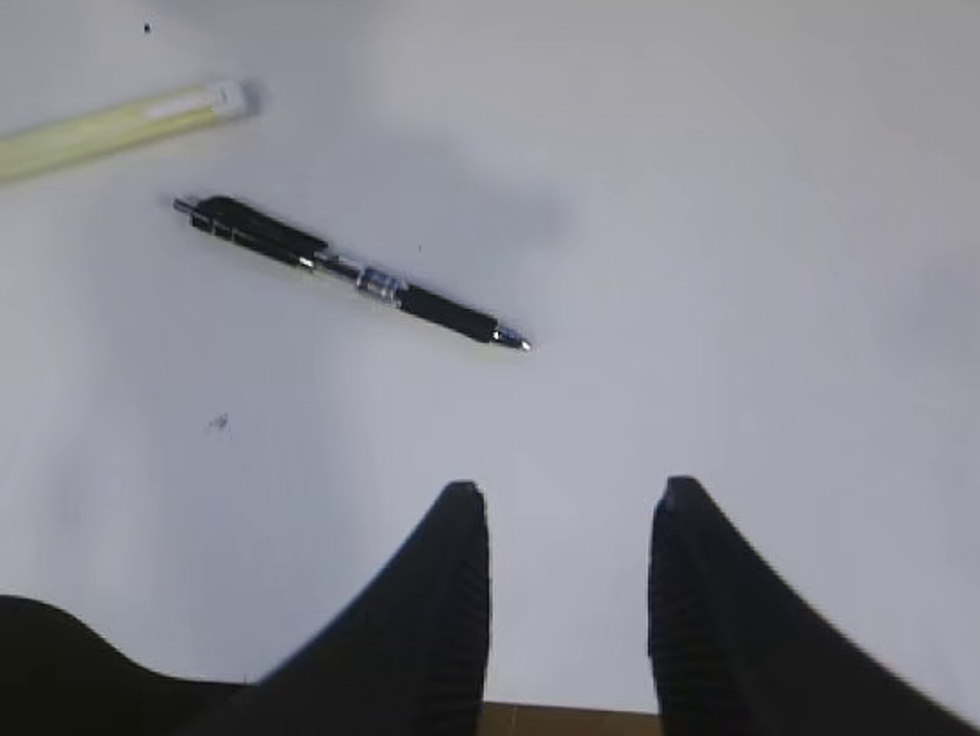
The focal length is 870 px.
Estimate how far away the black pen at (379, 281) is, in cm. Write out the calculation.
Real size ≈ 14.6 cm
Edge pixels: (181, 199), (528, 344)
Apparent size = √((528 - 181)² + (344 - 199)²) = 376 px
Depth = focal length · real size / apparent size = 870 · 14.6 / 376 = 33.8 cm
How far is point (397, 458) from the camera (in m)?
0.348
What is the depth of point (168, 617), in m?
0.330
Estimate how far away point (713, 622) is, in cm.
8.3
